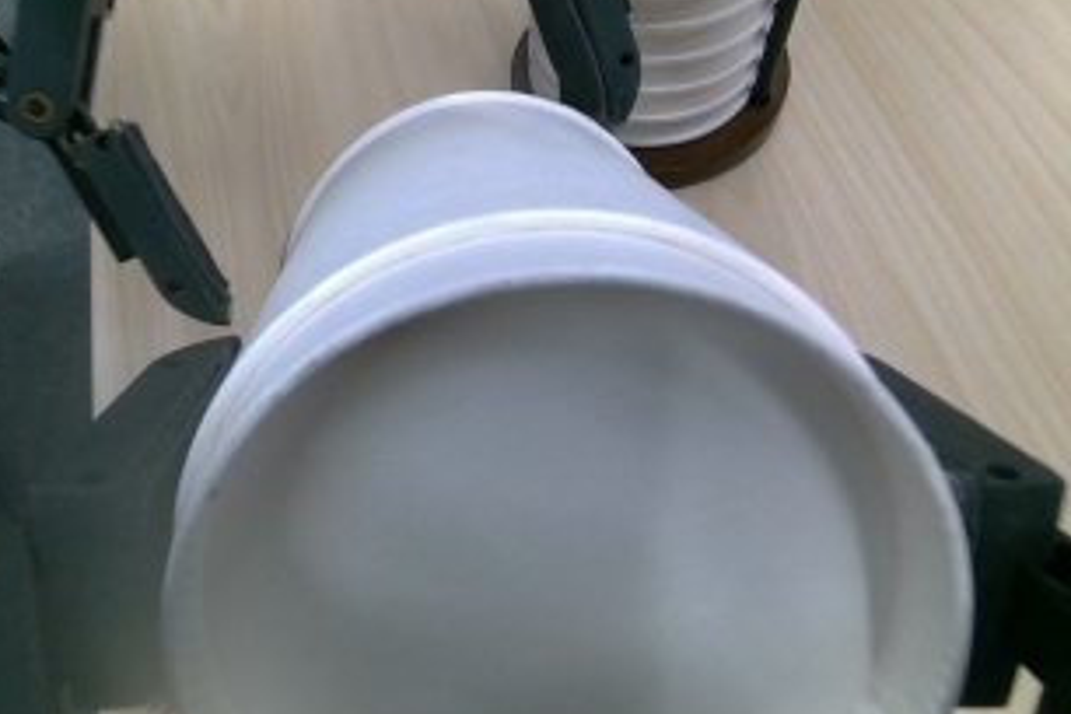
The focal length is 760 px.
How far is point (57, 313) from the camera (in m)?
0.40
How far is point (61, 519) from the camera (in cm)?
6.6
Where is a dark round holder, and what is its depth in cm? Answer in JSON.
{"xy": [694, 159], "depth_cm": 27.7}
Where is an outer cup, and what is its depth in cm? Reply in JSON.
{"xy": [568, 530], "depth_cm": 7.0}
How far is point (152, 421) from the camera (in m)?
0.08
